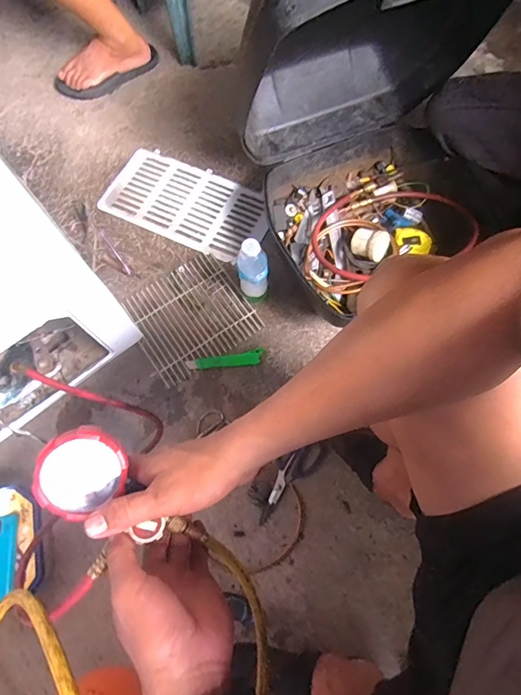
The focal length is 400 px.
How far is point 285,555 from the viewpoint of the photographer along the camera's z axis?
0.70 meters

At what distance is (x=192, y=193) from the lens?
0.97 meters

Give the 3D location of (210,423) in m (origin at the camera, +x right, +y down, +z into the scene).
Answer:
(-0.097, 0.147, 0.781)

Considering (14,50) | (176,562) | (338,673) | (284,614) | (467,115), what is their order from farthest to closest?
(14,50), (467,115), (284,614), (338,673), (176,562)

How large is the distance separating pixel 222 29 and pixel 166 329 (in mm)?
959

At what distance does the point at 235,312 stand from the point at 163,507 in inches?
22.79

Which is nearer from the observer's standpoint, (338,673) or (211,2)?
(338,673)

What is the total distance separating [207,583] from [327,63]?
0.92 meters

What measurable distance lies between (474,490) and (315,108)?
0.78 metres

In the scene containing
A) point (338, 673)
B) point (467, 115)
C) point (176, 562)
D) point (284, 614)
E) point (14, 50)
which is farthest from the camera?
point (14, 50)

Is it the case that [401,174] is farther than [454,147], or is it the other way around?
[401,174]

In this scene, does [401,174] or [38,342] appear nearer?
[38,342]

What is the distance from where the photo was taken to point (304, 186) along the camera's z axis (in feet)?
2.94

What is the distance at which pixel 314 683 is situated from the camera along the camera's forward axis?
0.56 meters

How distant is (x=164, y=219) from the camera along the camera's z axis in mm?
948

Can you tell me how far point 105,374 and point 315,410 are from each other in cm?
64.1

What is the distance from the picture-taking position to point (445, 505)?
403 millimetres

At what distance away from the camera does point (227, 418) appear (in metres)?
0.79

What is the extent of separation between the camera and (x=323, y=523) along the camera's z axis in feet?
2.36

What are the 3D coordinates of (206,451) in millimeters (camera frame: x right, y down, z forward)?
(-43, 84, 324)

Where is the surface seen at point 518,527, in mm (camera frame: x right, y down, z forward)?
(235, 164, 368)

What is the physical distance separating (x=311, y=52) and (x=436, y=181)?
1.188 feet

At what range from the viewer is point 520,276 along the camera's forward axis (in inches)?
9.30
